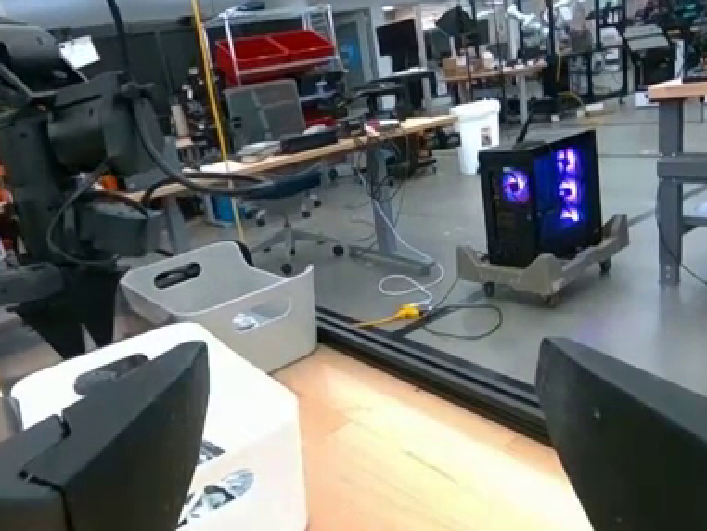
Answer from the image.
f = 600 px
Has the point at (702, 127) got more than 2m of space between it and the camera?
Yes
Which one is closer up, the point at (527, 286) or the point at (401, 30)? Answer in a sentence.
Measured from the camera, the closer of the point at (527, 286) and the point at (401, 30) is the point at (527, 286).
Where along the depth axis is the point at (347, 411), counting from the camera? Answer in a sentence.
From the look of it, the point at (347, 411) is 0.459m from the camera.
